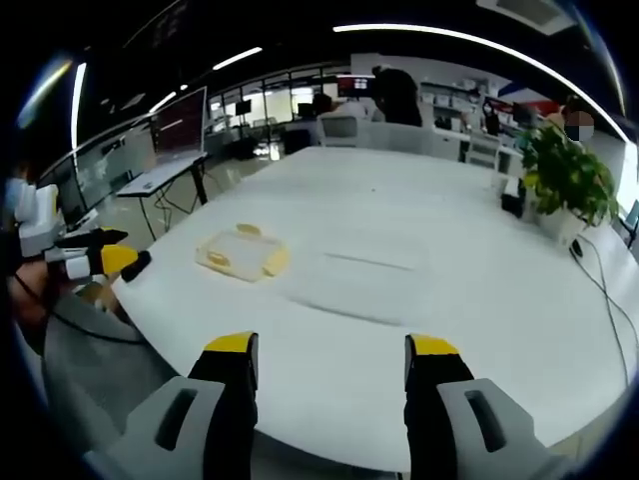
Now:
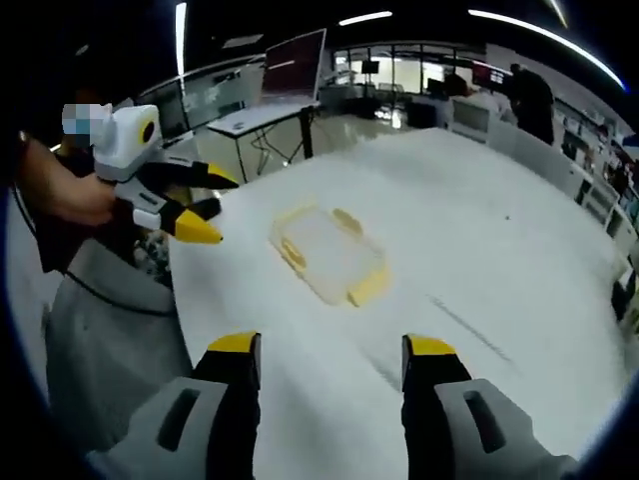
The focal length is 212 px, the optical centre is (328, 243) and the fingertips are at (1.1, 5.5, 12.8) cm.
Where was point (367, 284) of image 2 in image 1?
[275, 259]
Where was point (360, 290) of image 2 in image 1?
[272, 264]
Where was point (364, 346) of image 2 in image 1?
[287, 295]
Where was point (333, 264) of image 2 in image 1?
[248, 259]
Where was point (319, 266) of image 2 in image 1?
[238, 263]
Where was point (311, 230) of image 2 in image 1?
[225, 245]
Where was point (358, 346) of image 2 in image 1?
[283, 297]
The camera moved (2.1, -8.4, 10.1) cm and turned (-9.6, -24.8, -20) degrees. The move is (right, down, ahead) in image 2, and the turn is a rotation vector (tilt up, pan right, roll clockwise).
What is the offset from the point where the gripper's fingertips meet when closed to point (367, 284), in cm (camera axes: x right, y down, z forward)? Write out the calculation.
Same point in image 1: (275, 259)
Lens distortion: small
With the camera's turn undone = (275, 259) rotated by (9.6, 24.8, 20) degrees = (371, 221)
Disparity in y = 221 - 284 = -63 px
Pixels from centre = 221 - 243 = -22 px
Depth = (focal length × move down - pixels from centre × move ahead) / disparity = (212 × (-8.4) - (-22) × 10.1) / (-63) = (-1780.8 - (-222.2)) / (-63) = -1558.6 / (-63) = 24.7 cm
Right of the camera ≈ 4.8 cm
Down from the camera ≈ 4.9 cm
Offset = (right, down, depth) - fingertips = (4.8, 4.9, 24.7) - (1.1, 5.5, 12.8) = (3.7, -0.6, 11.9) cm
Would closing now pinch that exact spot? no
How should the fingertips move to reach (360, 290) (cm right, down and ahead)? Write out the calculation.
Same point in image 1: (272, 264)
Lens distortion: small
With the camera's turn undone = (272, 264) rotated by (9.6, 24.8, 20) degrees = (366, 224)
Disparity in y = 224 - 290 = -66 px
Pixels from centre = 224 - 243 = -19 px
Depth = (focal length × move down - pixels from centre × move ahead) / disparity = (212 × (-8.4) - (-19) × 10.1) / (-66) = (-1780.8 - (-191.9)) / (-66) = -1588.9 / (-66) = 24.1 cm
Right of the camera ≈ 3.8 cm
Down from the camera ≈ 5.5 cm
Offset = (right, down, depth) - fingertips = (3.8, 5.5, 24.1) - (1.1, 5.5, 12.8) = (2.7, 0.0, 11.3) cm
Would closing now pinch that exact spot? no
